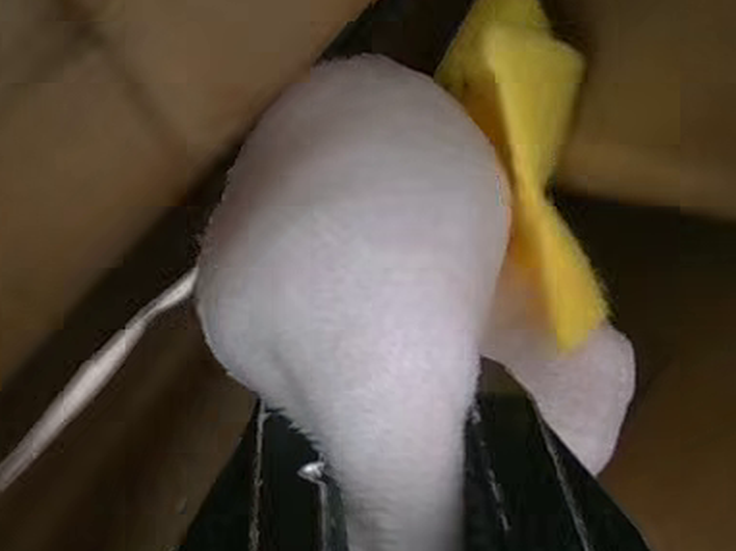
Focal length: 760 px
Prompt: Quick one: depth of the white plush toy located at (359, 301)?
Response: approx. 6.8 centimetres

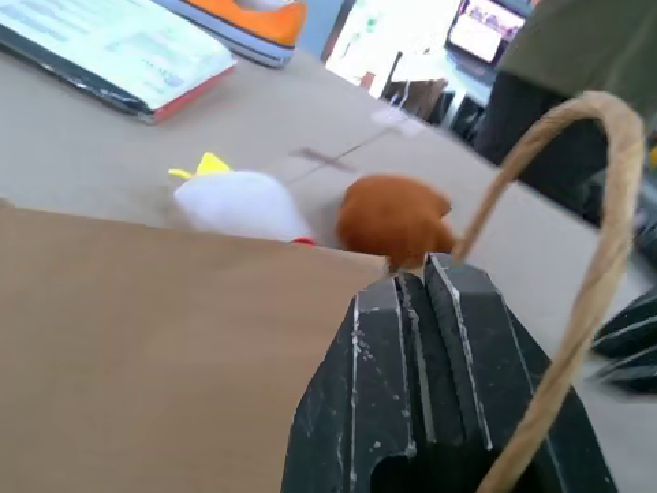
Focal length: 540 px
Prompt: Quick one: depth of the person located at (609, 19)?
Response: approx. 88.5 centimetres

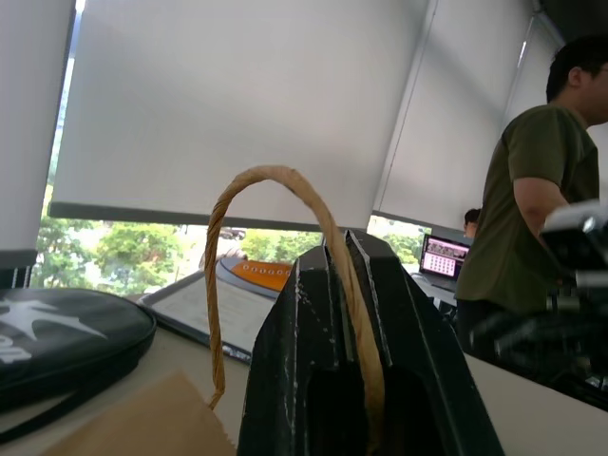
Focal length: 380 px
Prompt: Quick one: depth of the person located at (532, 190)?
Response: approx. 89.1 centimetres

